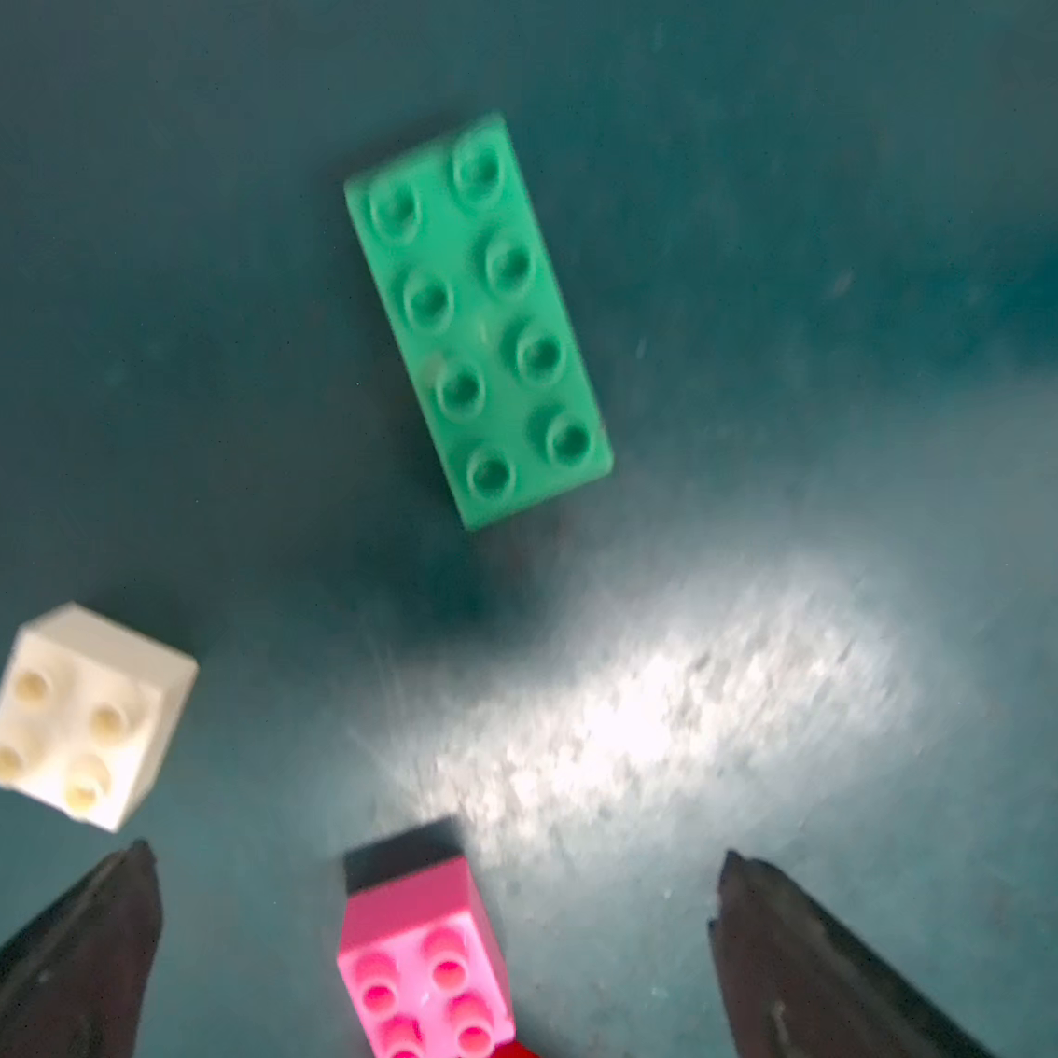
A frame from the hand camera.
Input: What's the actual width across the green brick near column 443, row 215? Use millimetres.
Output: Width-wise, the green brick near column 443, row 215 comes in at 31 millimeters.
